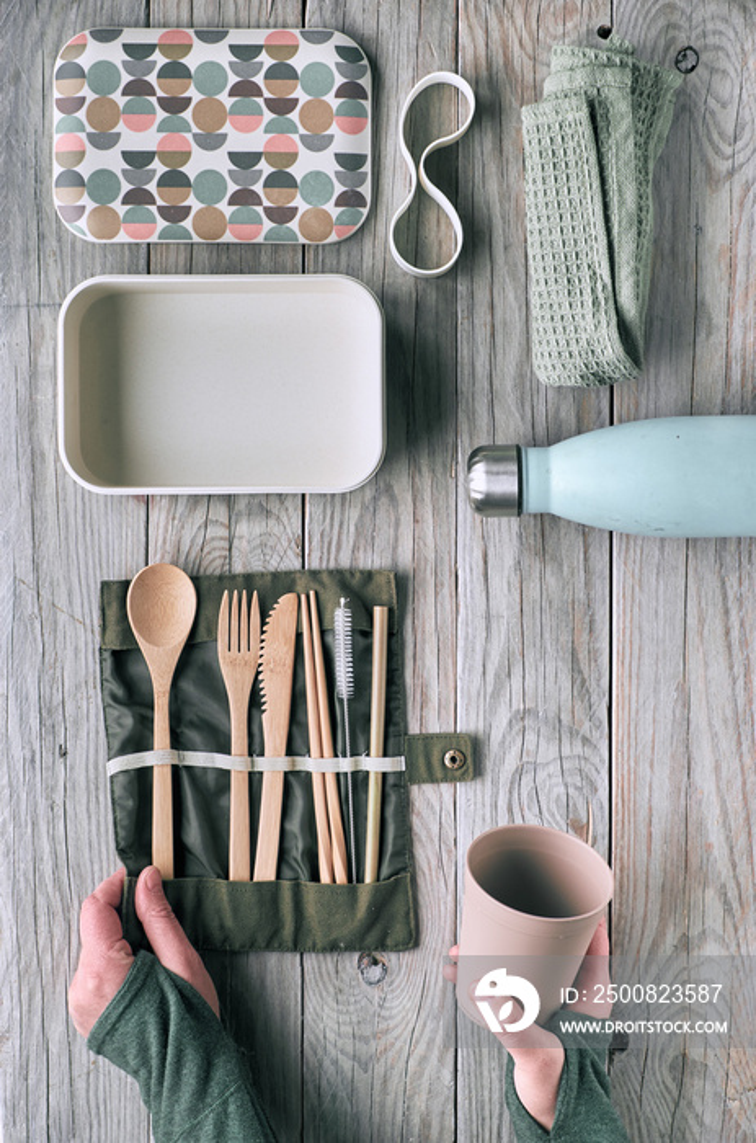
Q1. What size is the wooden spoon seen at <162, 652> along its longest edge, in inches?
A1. 7.3 in

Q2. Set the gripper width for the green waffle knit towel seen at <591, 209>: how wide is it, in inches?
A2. 2.7 in

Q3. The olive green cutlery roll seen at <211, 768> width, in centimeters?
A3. 21.7 cm

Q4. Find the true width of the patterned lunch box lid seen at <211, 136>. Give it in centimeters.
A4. 12.4 cm

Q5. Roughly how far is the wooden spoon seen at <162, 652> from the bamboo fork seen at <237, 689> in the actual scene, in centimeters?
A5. 5.0 cm

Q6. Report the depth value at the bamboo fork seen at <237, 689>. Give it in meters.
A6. 0.746 m

